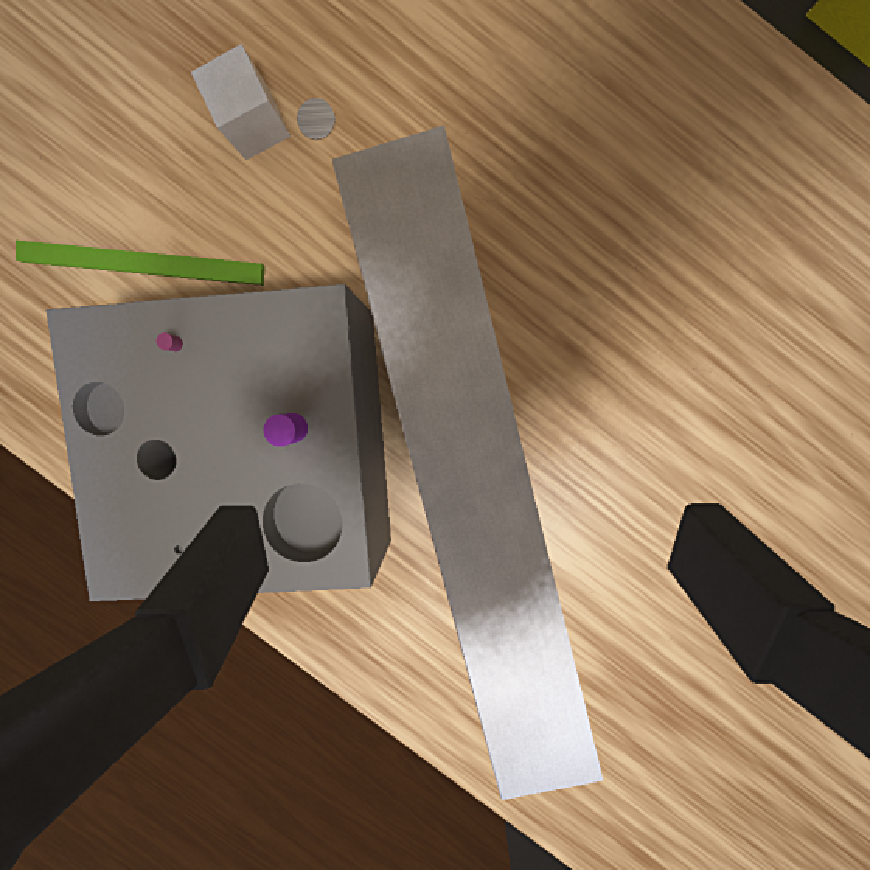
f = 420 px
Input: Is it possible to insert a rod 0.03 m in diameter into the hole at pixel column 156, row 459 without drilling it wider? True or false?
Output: false
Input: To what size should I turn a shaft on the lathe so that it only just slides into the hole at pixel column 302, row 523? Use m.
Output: 0.04
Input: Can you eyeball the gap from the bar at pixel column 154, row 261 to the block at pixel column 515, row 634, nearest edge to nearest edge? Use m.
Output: 0.09
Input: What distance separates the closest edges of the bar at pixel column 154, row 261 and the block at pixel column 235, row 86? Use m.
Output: 0.06
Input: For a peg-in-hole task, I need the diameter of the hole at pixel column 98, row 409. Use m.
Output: 0.03
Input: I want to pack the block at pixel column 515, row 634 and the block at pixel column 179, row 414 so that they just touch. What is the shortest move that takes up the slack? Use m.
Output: 0.02
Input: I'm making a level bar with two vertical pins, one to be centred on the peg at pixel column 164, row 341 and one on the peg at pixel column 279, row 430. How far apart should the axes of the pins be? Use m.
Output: 0.07
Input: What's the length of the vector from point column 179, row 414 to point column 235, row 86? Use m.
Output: 0.19
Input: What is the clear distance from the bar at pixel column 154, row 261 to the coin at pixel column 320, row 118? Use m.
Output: 0.08
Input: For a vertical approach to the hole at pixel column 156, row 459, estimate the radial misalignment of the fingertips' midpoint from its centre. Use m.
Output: 0.16
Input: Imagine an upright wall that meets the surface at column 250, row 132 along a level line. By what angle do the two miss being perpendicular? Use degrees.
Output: 90
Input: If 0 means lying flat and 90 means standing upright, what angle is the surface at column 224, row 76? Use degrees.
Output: 0
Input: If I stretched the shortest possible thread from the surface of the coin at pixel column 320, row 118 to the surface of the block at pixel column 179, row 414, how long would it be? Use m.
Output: 0.11
